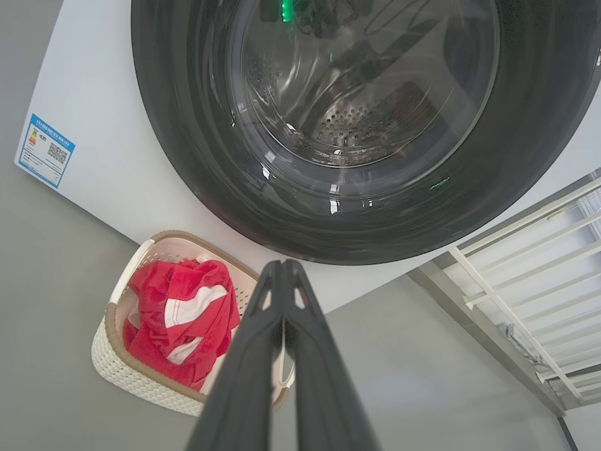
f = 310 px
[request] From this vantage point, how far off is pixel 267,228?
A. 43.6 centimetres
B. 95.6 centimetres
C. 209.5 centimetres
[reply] A
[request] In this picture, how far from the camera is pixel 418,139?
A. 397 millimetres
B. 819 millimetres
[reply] A
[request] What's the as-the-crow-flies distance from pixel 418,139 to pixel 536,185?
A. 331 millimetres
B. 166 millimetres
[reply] B
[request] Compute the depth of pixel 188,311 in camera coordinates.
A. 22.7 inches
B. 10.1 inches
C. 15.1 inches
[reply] C
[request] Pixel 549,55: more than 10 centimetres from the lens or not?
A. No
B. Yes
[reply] B
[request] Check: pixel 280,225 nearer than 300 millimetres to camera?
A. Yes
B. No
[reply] B
